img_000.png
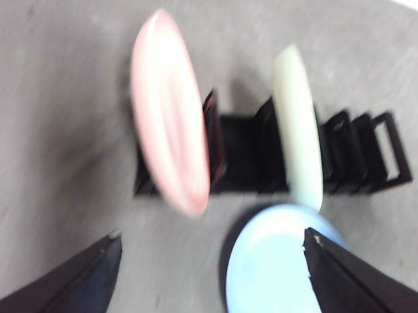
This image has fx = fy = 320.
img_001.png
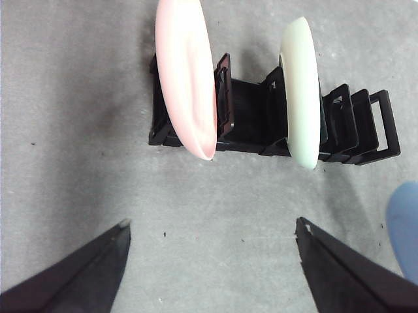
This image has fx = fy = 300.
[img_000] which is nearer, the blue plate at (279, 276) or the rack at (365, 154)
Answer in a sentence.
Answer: Depth-wise, of the blue plate at (279, 276) and the rack at (365, 154), the nearer is the blue plate.
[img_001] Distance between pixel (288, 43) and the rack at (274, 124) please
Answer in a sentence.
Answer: In the real scene, pixel (288, 43) and the rack at (274, 124) are separated by 12.7 cm, point to point.
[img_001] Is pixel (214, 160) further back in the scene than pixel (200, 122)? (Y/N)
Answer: Y
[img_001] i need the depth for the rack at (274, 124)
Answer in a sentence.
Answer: From where the picture was taken, the rack at (274, 124) is about 44.3 cm away.
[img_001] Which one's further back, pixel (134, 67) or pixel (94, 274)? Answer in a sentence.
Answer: Between pixel (134, 67) and pixel (94, 274), the greater distance from the camera belongs to pixel (134, 67).
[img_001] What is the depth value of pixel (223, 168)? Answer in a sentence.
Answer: Along the camera's viewing axis, pixel (223, 168) is 42.6 cm out.
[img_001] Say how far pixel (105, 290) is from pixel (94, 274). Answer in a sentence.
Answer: Measured in 3D, the distance from pixel (105, 290) to pixel (94, 274) is 1.1 cm.
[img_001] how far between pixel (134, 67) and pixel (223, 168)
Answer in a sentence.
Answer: Pixel (134, 67) and pixel (223, 168) are 18.8 cm apart.
